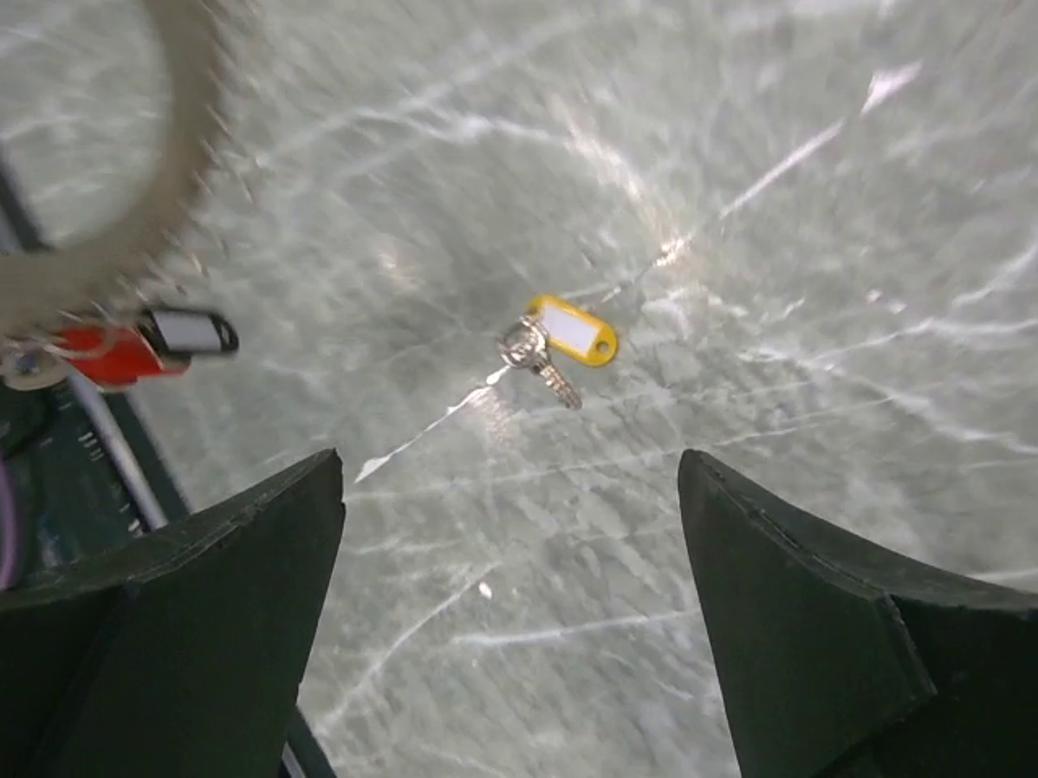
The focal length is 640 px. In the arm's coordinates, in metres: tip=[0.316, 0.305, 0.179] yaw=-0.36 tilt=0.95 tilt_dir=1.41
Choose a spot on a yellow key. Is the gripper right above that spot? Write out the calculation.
Yellow key: at (581, 336)
Where the gripper would land: (615, 440)
Offset right in the picture ≈ -0.016 m
Offset up in the picture ≈ 0.050 m
Picture right, in the arm's axes = (cos(yaw), sin(yaw)) = (cos(-0.36), sin(-0.36)) = (0.936, -0.352)
Picture up, in the arm's axes = (-sin(yaw), cos(yaw)) = (0.352, 0.936)
Move = offset right · picture right + offset up · picture up = -0.016 · (0.936, -0.352) + 0.050 · (0.352, 0.936) = (0.003, 0.052) m
New position = tip + move = (0.316, 0.305) + (0.003, 0.052) = (0.319, 0.357) m
Length of the move = √(0.003² + 0.052²) = 0.052 m
Lined up (within 0.02 m)? 0.052 ≥ 0.02, so no
